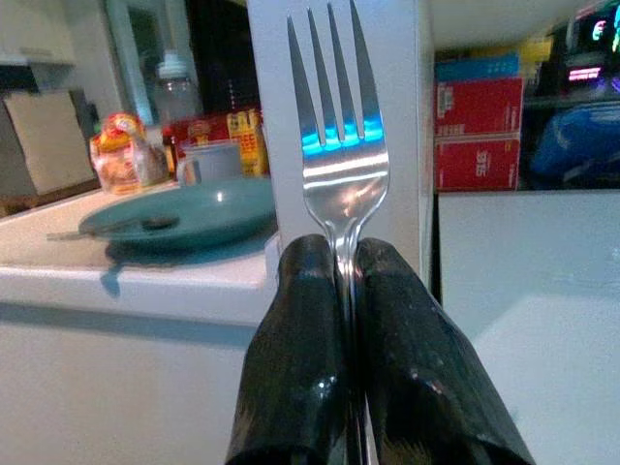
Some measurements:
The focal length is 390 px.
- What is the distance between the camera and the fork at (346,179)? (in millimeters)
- Measured from the camera, the fork at (346,179) is 113 millimeters away.
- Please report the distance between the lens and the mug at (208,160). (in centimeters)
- The mug at (208,160) is at a depth of 54.2 centimeters.
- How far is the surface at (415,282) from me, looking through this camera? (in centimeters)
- In camera coordinates, the surface at (415,282) has a depth of 7.2 centimeters.
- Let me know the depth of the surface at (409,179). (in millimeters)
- From the viewpoint of this photo, the surface at (409,179) is 221 millimeters away.
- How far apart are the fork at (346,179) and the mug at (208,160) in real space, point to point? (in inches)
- The distance of the fork at (346,179) from the mug at (208,160) is about 18.2 inches.
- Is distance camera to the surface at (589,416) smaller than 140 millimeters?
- no
